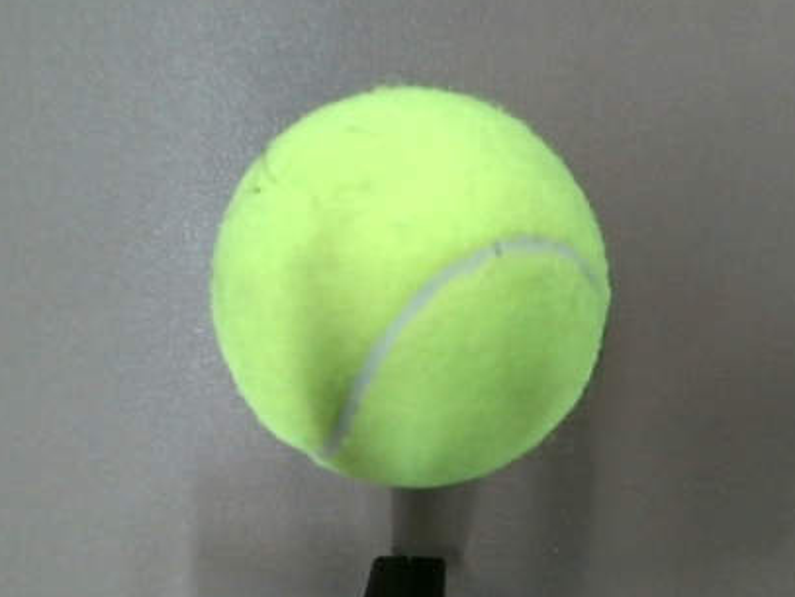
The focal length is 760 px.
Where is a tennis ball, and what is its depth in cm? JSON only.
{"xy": [412, 275], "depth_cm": 10.4}
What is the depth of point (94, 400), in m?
0.133
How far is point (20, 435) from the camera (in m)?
0.133
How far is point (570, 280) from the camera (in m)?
0.110
